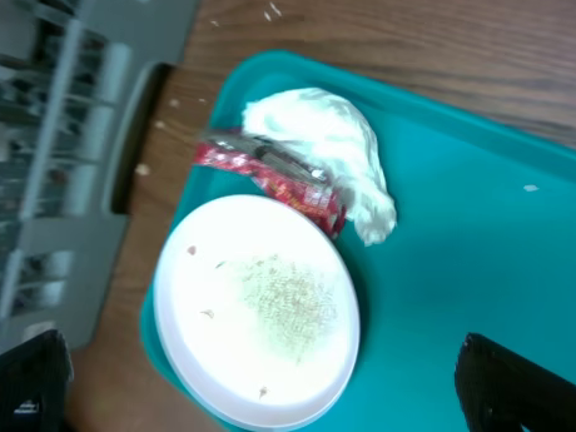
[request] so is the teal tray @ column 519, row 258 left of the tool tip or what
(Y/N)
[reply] N
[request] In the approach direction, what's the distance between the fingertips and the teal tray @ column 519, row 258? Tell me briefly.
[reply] Around 0.146 m forward.
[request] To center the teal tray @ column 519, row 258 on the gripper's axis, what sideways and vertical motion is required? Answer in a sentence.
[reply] Go 0.161 m right and 0.064 m down.
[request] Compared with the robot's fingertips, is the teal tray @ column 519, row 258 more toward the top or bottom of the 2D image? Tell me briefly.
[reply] The teal tray @ column 519, row 258 is nearer the top of the 2D image than the robot's fingertips.
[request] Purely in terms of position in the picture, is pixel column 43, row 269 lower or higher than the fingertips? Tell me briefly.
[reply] Pixel column 43, row 269 is higher in the picture.
